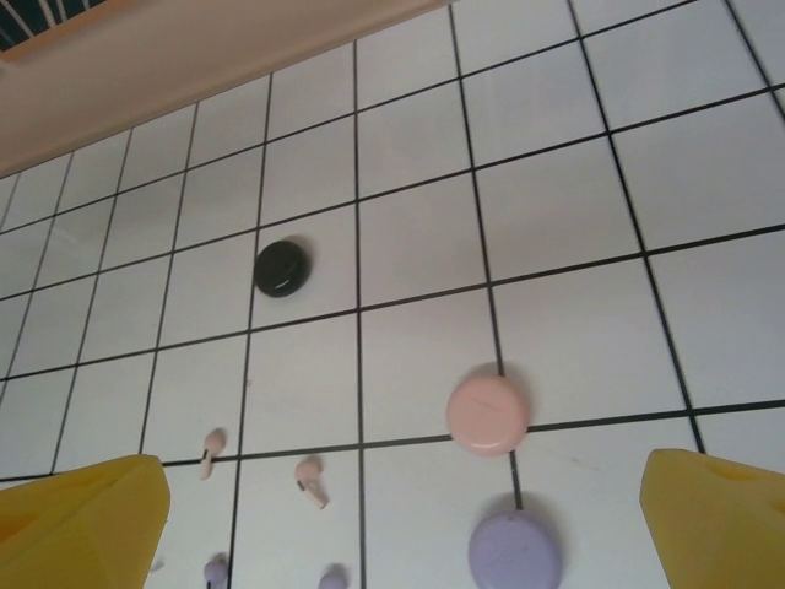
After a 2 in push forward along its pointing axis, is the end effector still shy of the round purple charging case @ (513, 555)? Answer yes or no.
Yes.
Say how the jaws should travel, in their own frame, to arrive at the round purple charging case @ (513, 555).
62 mm to the right, then 165 mm down, then 102 mm forward.
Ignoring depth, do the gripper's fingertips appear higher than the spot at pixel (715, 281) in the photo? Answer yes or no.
No.
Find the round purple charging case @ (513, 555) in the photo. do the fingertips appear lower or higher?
Higher.
